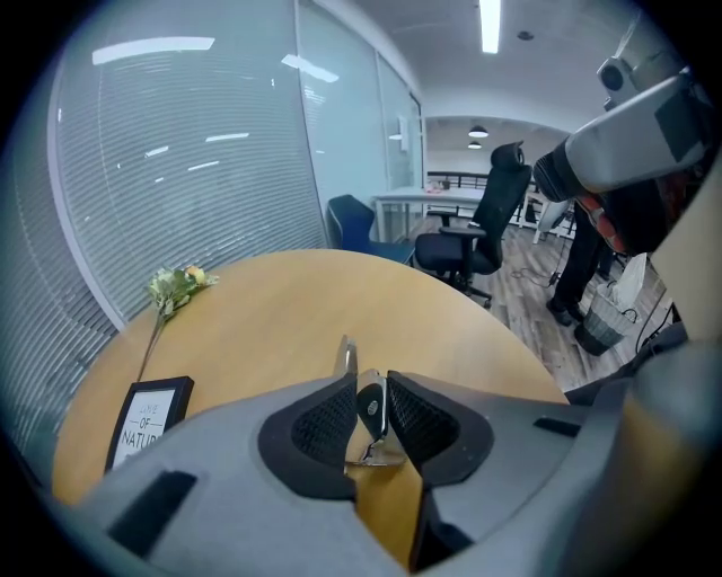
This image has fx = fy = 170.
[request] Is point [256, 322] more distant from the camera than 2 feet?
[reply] No
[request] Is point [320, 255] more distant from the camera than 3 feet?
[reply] No
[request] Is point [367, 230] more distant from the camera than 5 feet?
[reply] No
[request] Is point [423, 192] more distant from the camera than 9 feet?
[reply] No
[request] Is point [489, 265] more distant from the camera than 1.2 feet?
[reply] Yes
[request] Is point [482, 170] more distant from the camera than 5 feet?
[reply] Yes
